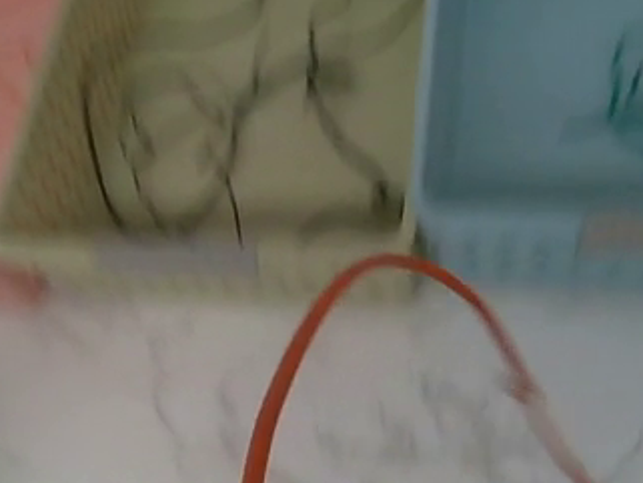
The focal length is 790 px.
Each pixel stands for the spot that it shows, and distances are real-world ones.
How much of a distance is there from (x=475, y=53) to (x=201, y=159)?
16.7 cm

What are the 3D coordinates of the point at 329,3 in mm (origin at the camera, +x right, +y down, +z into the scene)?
(4, -149, 501)

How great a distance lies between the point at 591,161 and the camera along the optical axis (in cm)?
41.2

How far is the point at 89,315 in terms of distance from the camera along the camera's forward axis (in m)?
0.437

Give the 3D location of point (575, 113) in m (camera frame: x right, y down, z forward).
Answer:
(0.130, -0.066, 0.427)

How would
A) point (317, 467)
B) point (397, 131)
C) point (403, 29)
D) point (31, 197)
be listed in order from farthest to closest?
point (403, 29) → point (397, 131) → point (31, 197) → point (317, 467)

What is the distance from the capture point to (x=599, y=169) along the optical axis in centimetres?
40.9

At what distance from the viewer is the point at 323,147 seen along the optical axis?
1.481 feet

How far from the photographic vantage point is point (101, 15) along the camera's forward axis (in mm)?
476

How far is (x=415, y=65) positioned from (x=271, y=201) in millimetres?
115

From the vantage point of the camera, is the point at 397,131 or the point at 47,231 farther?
the point at 397,131

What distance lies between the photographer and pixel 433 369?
0.383 metres

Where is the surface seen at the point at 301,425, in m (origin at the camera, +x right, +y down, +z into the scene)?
(-0.010, 0.089, 0.383)

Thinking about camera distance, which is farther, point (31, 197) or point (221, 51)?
point (221, 51)

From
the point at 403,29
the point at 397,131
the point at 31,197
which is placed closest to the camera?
the point at 31,197

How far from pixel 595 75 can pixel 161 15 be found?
27.7cm

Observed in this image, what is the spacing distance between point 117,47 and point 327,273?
24.4 cm

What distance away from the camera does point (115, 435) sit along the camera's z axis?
1.314 feet

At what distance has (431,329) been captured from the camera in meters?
0.393

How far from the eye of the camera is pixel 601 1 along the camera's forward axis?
0.456 meters

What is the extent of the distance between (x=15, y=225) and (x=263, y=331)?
5.49 inches

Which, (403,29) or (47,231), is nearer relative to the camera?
(47,231)

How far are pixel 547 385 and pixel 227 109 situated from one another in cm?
24.1
